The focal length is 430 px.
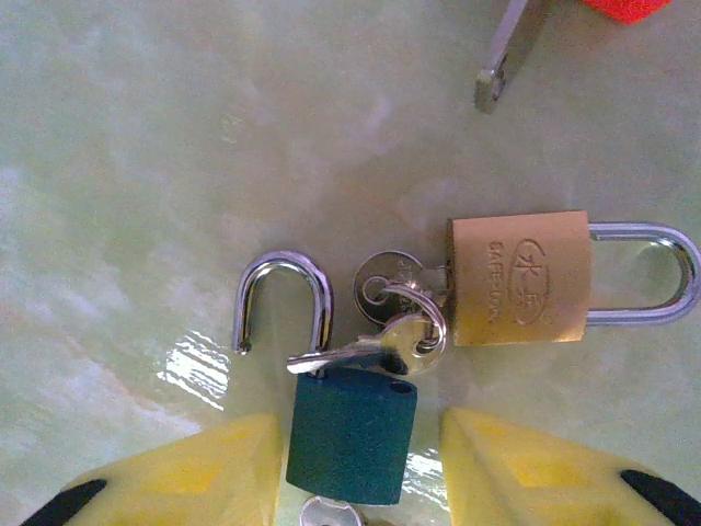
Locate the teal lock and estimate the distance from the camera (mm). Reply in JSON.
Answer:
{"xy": [351, 433], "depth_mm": 83}

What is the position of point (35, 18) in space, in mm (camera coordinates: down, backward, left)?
(-49, -85, 64)

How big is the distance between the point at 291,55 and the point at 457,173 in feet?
0.13

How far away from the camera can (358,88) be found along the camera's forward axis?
0.08 metres

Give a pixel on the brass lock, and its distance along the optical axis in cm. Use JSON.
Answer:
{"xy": [518, 278], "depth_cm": 7.7}

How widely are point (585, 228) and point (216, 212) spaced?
0.07 meters

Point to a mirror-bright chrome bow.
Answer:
(634, 231)

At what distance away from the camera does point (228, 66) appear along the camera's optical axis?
8.4 centimetres

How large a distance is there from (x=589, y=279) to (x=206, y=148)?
7.8 cm

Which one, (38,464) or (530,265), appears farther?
(38,464)

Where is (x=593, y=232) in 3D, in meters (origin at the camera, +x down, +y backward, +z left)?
(-0.006, -0.084, -0.047)

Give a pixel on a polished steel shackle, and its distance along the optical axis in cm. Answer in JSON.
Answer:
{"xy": [285, 260], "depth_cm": 8.9}

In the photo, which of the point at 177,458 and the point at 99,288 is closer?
the point at 177,458

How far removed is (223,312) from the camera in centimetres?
9.3

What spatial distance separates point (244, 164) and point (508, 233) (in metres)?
0.05

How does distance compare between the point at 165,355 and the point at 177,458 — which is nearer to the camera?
the point at 177,458

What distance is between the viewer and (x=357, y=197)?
3.42 inches

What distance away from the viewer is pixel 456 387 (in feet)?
0.30

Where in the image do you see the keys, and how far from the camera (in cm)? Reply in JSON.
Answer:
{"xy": [348, 355], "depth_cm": 8.6}

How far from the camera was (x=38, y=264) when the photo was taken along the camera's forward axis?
0.09 metres

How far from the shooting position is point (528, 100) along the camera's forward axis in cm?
8.2

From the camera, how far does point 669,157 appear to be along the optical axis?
0.08m
